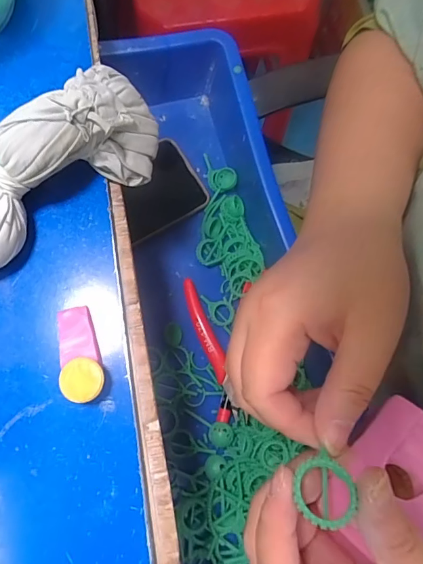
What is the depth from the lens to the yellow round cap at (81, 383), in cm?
18.4
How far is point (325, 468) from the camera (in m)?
0.151
